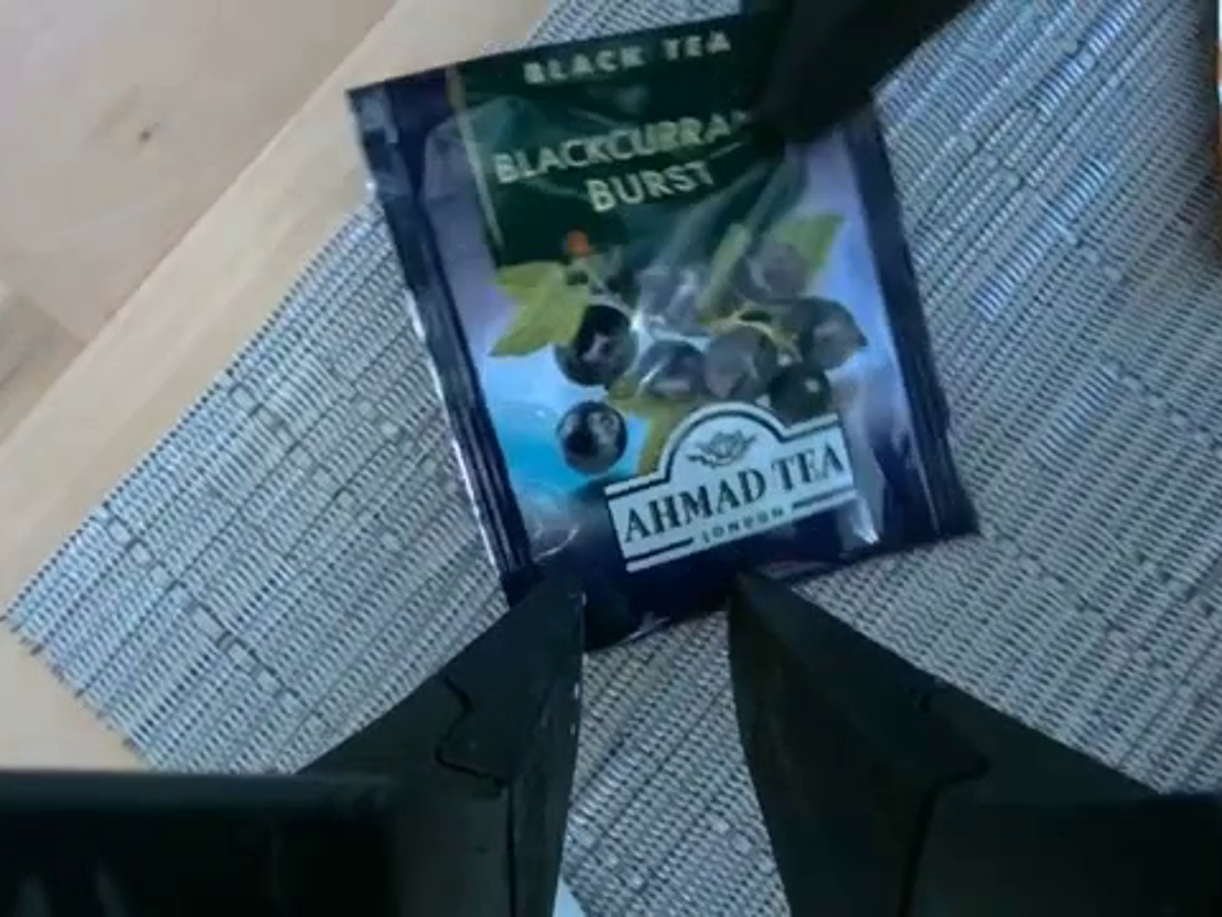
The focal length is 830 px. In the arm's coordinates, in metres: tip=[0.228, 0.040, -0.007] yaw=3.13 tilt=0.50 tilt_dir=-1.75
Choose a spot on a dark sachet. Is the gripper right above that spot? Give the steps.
Dark sachet: pixel (658, 258)
Spot straight below the gripper: (629, 610)
Error right in the image: about 0.003 m
Error up in the image: about 0.047 m
Image right, in the arm's axes = (cos(yaw), sin(yaw)) = (cos(3.13), sin(3.13)) = (-1.000, 0.012)
Image up, in the arm's axes = (-sin(yaw), cos(yaw)) = (-0.012, -1.000)
Move = error right * image right + error up * image up = 0.003 * (-1.000, 0.012) + 0.047 * (-0.012, -1.000) = (-0.004, -0.047) m
Goal = tip + move = (0.228, 0.040) + (-0.004, -0.047) = (0.224, -0.007) m
Distance to move = sqrt((-0.004)^2 + (-0.047)^2) = 0.047 m
Lined up (within 0.02 m)? 0.047 >= 0.02, so no
